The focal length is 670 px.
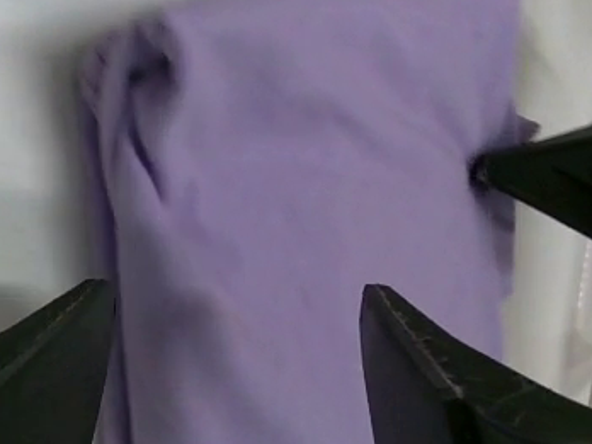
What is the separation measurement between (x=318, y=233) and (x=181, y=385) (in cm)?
8.5

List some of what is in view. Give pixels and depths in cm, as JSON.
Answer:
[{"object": "lavender t-shirt", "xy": [305, 148], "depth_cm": 23.9}]

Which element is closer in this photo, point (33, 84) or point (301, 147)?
point (33, 84)

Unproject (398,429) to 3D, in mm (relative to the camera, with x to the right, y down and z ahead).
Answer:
(16, 32, 105)

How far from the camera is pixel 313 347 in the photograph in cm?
26.1

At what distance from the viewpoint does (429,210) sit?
12.87 inches

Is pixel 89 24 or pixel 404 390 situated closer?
pixel 404 390

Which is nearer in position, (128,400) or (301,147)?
(128,400)

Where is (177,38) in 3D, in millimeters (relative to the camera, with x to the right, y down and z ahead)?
(-30, -47, 169)

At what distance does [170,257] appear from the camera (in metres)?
0.184

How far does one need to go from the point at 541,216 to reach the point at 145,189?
1.303 feet

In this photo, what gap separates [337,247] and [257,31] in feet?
0.327

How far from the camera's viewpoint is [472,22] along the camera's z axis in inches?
12.45

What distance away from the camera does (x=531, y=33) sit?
0.425 metres

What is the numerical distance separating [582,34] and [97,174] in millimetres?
446

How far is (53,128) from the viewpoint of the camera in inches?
6.41

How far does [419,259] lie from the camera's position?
32.6 centimetres

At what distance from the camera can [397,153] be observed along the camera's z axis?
0.291 m
